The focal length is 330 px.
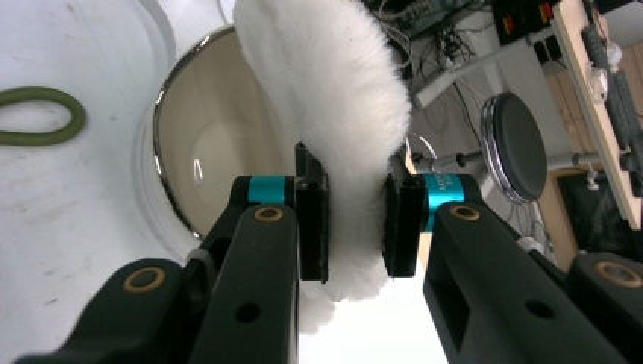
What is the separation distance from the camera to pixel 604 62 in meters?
1.083

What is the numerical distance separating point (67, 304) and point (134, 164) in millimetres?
82

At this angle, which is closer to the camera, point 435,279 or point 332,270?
point 435,279

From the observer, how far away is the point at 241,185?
9.2 centimetres

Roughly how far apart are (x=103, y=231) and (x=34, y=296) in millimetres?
43

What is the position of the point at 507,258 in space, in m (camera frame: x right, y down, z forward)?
(0.034, 0.014, 0.060)

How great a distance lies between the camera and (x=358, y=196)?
0.097 m

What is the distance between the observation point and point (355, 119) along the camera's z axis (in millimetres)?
95

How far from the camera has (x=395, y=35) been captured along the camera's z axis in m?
1.501

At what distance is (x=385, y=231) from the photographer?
9.8 cm

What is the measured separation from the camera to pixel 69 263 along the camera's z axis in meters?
0.177

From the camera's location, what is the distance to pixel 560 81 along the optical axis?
1.431 metres

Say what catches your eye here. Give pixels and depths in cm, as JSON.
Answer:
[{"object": "white fluffy cushion", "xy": [326, 114], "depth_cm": 9.7}]

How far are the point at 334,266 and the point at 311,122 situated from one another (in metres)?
0.046

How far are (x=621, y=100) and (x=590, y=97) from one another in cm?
28.8

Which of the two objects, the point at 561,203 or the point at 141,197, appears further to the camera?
the point at 561,203

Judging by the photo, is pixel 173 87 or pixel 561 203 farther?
pixel 561 203

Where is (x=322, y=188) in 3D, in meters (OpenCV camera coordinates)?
(0.000, 0.002, 0.083)
